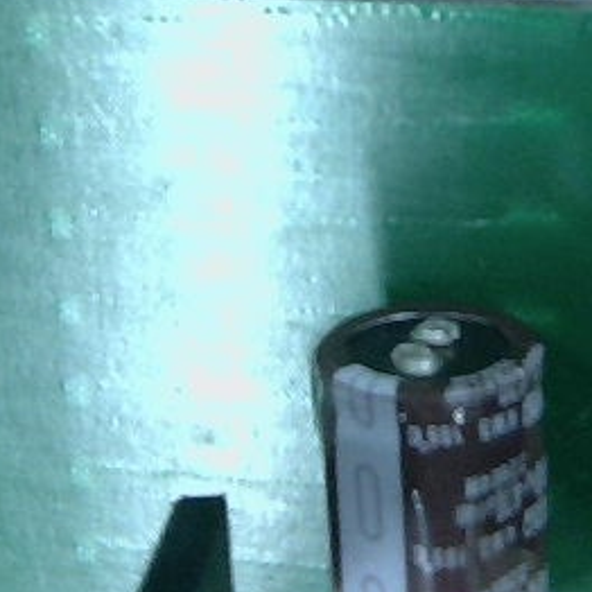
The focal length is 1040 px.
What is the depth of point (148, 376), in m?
0.170
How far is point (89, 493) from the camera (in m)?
0.178
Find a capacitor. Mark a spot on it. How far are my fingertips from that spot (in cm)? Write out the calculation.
Where the fingertips would meet: at (461, 534), depth ≈ 16.0 cm
Capacitor: at (434, 514), depth ≈ 13.5 cm
Forward = object depth − fingertip depth = 13.5 − 16.0 = -2.5 cm
Right of the fingertips ≈ -0.5 cm
Down from the fingertips ≈ -1.2 cm
Straight-line distance = √(forward² + right² + down²) = √((-2.5)² + (-0.5)² + (-1.2)²) = 2.8 cm
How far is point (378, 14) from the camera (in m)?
0.146
